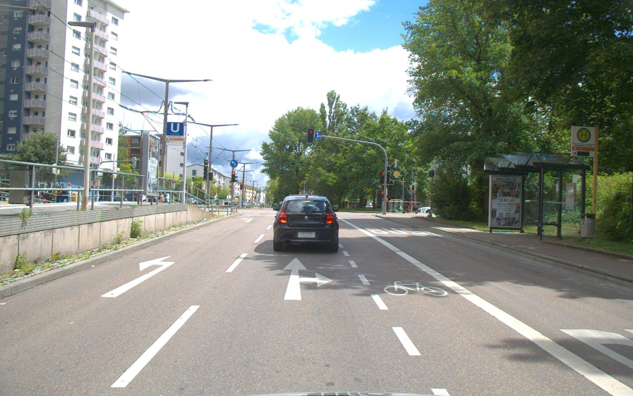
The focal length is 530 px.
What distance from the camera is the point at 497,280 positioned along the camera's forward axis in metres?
9.89

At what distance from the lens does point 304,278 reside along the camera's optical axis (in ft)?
31.5

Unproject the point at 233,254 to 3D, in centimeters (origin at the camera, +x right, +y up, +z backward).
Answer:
(-214, -138, -1298)

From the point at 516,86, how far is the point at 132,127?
28.6 metres

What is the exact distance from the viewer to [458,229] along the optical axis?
22.3 m

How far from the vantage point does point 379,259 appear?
12.6m

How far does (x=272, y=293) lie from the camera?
26.7 feet

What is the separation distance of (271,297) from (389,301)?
1735mm

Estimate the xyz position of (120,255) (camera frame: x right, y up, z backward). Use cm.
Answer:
(-455, -131, -1204)

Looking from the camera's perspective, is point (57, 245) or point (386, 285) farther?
point (57, 245)

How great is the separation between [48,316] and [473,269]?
7.94 metres

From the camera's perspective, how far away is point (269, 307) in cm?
721

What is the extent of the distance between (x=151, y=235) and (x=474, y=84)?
16.7m

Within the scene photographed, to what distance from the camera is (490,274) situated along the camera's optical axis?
10.5m

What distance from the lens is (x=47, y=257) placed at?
986 cm

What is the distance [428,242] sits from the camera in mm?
17191

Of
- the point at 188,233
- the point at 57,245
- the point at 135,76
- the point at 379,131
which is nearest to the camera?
the point at 57,245

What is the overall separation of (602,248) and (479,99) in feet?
48.3

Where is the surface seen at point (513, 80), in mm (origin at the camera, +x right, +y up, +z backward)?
(6258, 3568, -17370)

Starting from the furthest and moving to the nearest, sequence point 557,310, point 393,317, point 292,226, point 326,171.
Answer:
point 326,171 → point 292,226 → point 557,310 → point 393,317

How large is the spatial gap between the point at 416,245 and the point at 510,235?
5.14 meters

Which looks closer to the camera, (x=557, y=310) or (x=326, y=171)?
(x=557, y=310)

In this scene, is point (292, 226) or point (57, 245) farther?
point (292, 226)
